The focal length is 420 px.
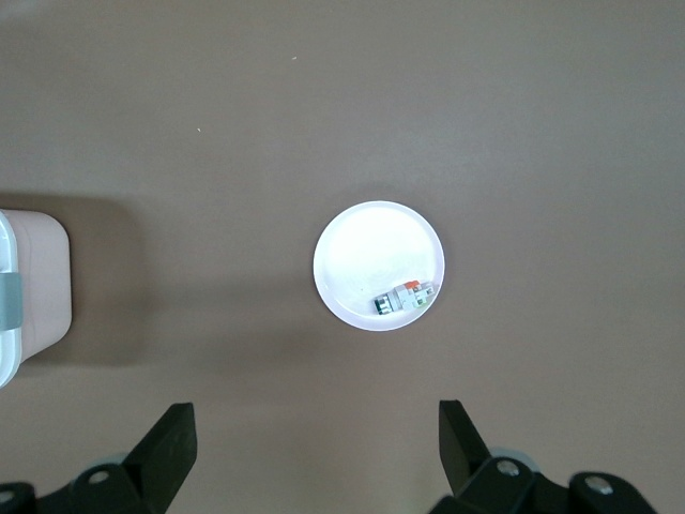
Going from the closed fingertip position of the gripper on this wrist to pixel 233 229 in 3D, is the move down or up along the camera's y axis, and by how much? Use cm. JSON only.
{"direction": "up", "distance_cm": 10.2}

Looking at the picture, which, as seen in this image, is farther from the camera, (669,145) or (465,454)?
(669,145)

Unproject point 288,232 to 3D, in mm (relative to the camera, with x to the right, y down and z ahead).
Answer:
(-81, -37, 598)

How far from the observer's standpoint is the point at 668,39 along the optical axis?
55.5cm

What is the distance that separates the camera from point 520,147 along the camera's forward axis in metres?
0.576

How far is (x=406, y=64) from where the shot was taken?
568mm

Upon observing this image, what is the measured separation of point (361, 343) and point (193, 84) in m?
0.441

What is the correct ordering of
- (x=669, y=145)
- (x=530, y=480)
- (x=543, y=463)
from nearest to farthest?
(x=530, y=480) → (x=669, y=145) → (x=543, y=463)

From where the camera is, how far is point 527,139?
575 millimetres

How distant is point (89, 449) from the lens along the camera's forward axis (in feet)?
2.106

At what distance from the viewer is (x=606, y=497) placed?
91 millimetres

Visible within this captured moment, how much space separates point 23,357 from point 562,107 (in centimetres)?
77.2

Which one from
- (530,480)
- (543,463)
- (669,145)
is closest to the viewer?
(530,480)

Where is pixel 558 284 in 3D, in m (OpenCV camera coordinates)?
(0.308, 0.037, 0.596)

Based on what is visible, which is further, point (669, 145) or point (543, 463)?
point (543, 463)

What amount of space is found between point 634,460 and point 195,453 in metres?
0.721

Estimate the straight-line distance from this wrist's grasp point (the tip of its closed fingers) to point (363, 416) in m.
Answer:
0.496

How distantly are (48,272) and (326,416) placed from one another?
1.426 ft

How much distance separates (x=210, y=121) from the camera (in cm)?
58.3

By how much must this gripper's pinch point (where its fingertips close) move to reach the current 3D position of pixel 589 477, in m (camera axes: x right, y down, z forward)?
(0.070, -0.007, -0.064)

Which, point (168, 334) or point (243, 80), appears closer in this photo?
point (243, 80)

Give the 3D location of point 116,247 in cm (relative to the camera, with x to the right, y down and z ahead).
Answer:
(-33.7, -1.6, 60.7)

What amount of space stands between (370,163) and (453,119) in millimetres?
129

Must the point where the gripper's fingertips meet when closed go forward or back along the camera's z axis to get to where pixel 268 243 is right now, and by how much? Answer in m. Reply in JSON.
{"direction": "forward", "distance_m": 0.436}

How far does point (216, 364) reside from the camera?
622 millimetres

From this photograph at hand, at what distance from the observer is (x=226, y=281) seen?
1.995 ft

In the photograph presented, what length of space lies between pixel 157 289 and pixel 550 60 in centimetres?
64.5
